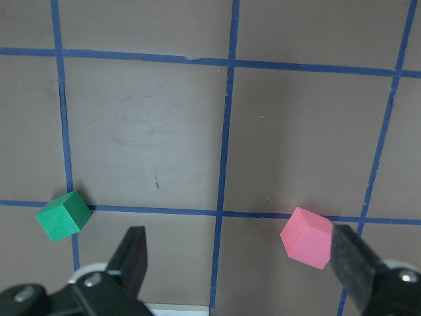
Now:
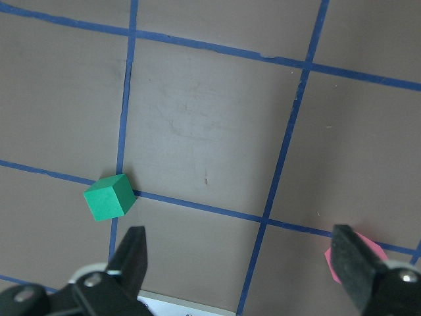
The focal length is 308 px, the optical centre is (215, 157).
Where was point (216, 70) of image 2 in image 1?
[147, 77]
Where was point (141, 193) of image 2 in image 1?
[95, 207]
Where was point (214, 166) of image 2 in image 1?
[162, 170]
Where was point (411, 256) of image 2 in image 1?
[357, 223]
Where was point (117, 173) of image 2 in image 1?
[68, 191]
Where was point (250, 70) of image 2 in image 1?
[180, 73]
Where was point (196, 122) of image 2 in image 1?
[137, 129]
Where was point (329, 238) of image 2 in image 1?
[282, 220]
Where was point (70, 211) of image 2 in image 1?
[27, 237]
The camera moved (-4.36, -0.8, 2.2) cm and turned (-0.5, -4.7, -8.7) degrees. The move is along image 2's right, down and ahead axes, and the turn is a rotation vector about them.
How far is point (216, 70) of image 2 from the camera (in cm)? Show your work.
In image 1: (147, 77)
Lens distortion: small
Without the rotation = (147, 77) rotated by (0.5, 4.7, 8.7) degrees = (186, 68)
Shift in x = 186 − 216 = -30 px
Pixels from centre = 186 − 215 = -29 px
Depth = (focal length × move right − pixels from centre × move ahead) ÷ shift = (308 × (-4.36) − (-29) × 2.2) ÷ (-30) = (-1342.88 − (-63.8)) ÷ (-30) = -1279.08 ÷ (-30) = 42.6 cm
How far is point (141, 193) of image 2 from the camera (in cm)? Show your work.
In image 1: (95, 207)
Lens distortion: small
Without the rotation = (95, 207) rotated by (0.5, 4.7, 8.7) degrees = (118, 187)
Shift in x = 118 − 141 = -23 px
Pixels from centre = 118 − 215 = -97 px
Depth = (focal length × move right − pixels from centre × move ahead) ÷ shift = (308 × (-4.36) − (-97) × 2.2) ÷ (-23) = (-1342.88 − (-213.4)) ÷ (-23) = -1129.48 ÷ (-23) = 49.1 cm
